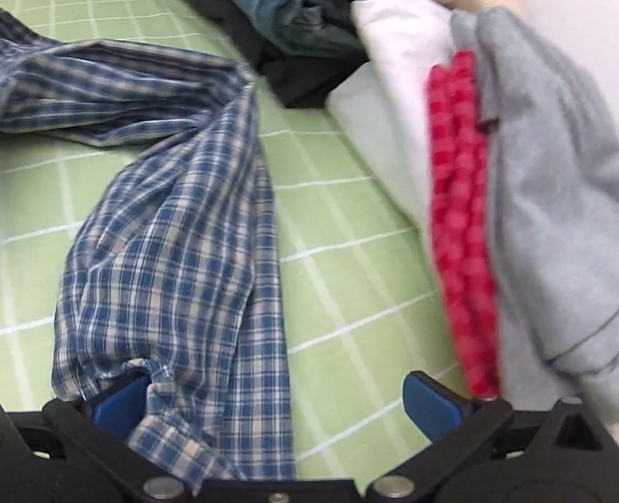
farther target (the grey garment seen at <562, 187>, point <559, 419>):
grey garment seen at <562, 187>
the grey garment seen at <562, 187> → point <567, 320> length (inches):
2.5
point <511, 69> distance from viewpoint (inches):
6.1
nearer of point <19, 297> and point <447, 229>:
point <19, 297>
point <428, 20> distance from viewpoint (inches):
8.3
camera-to-point <442, 249> distance (inches):
7.0
distance from camera to point <567, 320> (inches):
4.9
